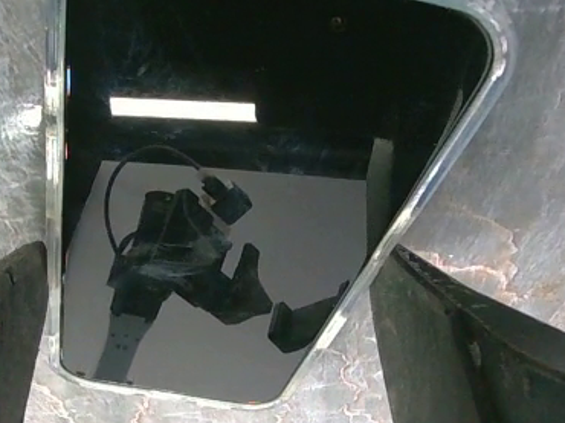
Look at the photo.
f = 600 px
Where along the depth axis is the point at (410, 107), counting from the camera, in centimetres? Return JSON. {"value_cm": 11.4}
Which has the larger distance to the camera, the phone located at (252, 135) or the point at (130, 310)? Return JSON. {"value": "point at (130, 310)"}
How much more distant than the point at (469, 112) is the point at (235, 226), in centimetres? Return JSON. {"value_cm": 2.1}
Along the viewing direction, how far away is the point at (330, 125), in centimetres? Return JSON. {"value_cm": 11.7}
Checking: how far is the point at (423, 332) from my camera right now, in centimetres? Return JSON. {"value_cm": 11.5}
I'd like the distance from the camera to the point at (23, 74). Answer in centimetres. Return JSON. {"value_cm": 11.0}
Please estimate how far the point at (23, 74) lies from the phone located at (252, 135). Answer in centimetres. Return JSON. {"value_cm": 4.6}
